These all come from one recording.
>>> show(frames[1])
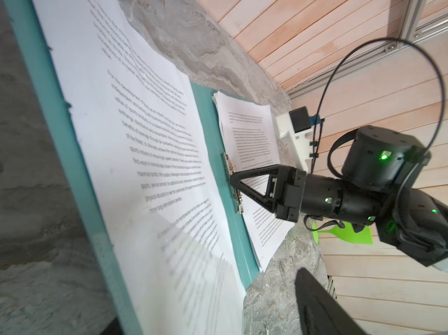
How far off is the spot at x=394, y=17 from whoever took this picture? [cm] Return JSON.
{"result_cm": 52.9}

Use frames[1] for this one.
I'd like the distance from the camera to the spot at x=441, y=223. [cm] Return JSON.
{"result_cm": 19.2}

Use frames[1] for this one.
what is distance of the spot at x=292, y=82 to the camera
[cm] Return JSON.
{"result_cm": 75.1}

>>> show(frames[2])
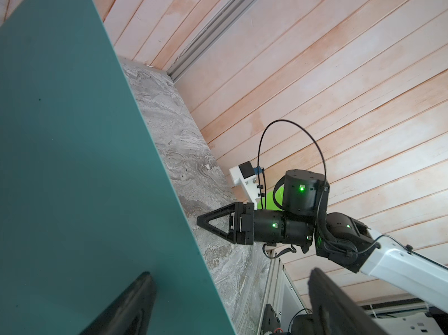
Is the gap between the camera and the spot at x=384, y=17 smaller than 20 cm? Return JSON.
{"result": false}

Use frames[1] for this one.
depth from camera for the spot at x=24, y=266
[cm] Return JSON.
{"result_cm": 12.2}

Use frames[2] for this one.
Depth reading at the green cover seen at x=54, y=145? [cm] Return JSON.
{"result_cm": 10.9}

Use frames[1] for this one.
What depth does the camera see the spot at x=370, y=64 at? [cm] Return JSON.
{"result_cm": 65.5}

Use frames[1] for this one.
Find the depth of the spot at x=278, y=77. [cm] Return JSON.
{"result_cm": 69.6}

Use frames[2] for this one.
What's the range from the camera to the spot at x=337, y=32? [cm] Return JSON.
{"result_cm": 50.3}

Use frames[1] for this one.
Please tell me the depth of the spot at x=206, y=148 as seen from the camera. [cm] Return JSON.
{"result_cm": 27.7}

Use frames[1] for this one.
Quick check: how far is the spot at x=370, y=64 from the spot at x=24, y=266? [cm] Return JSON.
{"result_cm": 93.2}

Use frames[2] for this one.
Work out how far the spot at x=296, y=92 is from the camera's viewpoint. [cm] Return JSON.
{"result_cm": 57.3}

